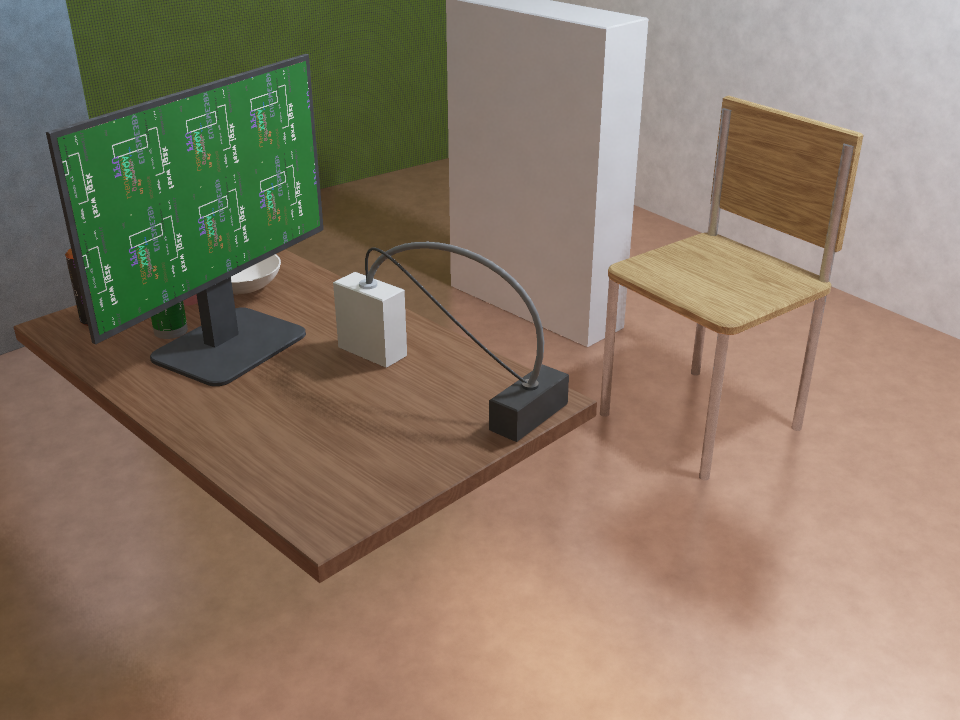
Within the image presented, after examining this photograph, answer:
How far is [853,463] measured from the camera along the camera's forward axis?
270.4 centimetres

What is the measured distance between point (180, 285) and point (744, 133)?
168.6 cm

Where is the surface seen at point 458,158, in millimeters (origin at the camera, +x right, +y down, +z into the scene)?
(-71, -670, 3368)

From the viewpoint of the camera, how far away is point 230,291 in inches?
65.79

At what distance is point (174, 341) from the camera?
169.5 cm

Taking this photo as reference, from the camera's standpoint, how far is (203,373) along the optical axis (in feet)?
5.26

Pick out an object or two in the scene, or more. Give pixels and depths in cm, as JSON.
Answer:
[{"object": "monitor", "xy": [192, 211], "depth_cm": 153.9}]

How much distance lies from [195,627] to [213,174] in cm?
108.8

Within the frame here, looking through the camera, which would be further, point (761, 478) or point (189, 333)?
point (761, 478)

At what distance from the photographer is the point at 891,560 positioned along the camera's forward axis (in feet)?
7.78

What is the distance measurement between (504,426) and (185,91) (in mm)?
669

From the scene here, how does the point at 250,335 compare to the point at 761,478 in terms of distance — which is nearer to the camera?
the point at 250,335

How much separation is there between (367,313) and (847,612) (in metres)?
1.32

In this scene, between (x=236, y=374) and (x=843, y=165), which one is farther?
(x=843, y=165)

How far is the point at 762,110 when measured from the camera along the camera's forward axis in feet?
8.57

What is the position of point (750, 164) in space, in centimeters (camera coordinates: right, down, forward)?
(72.0, -52.0, 269.8)

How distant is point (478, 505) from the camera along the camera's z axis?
255.1 centimetres

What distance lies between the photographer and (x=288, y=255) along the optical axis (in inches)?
79.64
